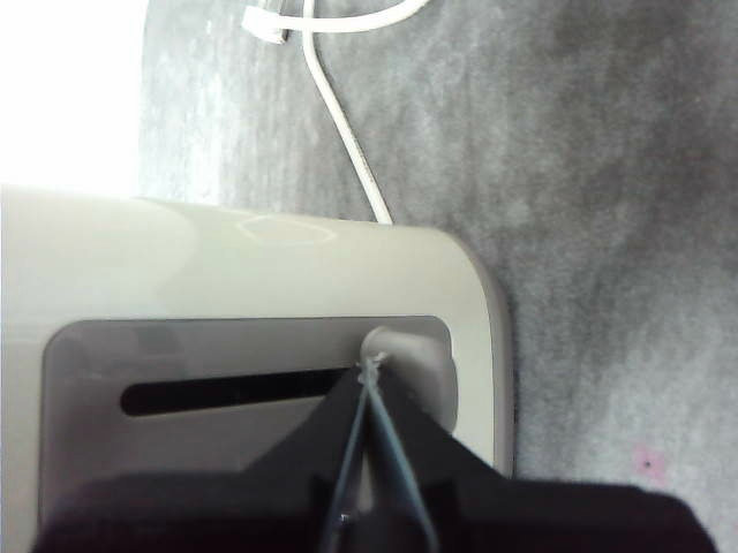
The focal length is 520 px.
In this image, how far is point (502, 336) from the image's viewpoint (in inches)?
8.04

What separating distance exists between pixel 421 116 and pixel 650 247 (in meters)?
0.135

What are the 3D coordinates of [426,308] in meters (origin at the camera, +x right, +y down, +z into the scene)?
(0.017, 0.012, 0.179)

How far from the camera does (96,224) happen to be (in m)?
0.131

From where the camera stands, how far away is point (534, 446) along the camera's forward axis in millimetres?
204

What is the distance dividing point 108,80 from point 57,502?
1007 millimetres

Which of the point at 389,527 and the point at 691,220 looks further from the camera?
the point at 691,220

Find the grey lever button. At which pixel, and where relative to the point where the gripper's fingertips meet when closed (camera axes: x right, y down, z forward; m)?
(406,351), offset (0.009, -0.001, 0.032)

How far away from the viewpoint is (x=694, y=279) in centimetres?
15.7

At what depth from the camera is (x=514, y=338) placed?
212 millimetres

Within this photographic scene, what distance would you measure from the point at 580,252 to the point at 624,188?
2.7cm

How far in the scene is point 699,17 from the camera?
0.512 feet

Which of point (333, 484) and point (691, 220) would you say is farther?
point (691, 220)

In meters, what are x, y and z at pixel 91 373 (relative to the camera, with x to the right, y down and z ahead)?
(-0.065, 0.022, 0.119)

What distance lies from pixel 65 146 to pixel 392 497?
1.029 meters

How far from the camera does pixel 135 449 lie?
4.86 inches

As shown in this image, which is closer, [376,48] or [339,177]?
[376,48]

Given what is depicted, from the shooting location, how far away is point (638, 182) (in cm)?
17.1

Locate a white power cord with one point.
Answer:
(345,137)
